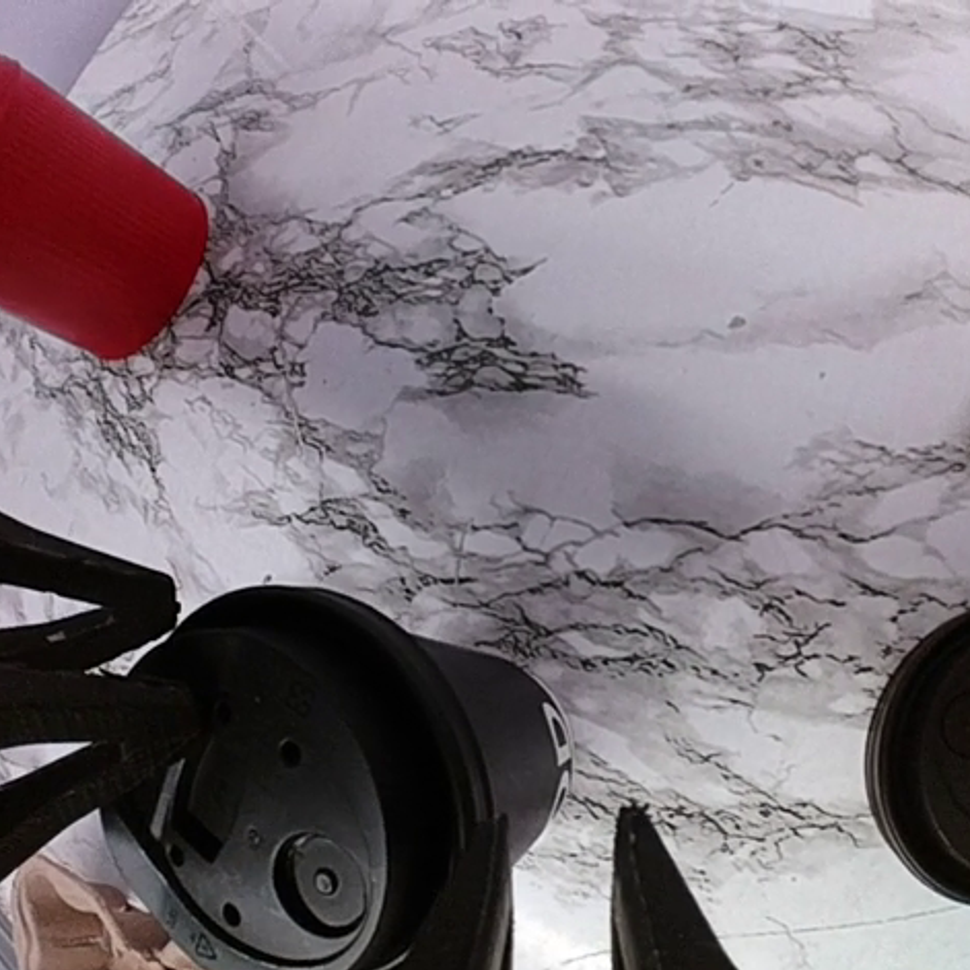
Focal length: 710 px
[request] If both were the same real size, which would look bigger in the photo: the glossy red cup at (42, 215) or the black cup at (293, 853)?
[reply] the black cup
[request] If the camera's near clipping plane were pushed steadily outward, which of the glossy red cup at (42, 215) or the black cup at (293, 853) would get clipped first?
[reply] the black cup
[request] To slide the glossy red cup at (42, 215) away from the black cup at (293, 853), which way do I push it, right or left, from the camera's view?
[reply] left
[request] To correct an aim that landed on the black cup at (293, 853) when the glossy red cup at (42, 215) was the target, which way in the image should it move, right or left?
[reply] left
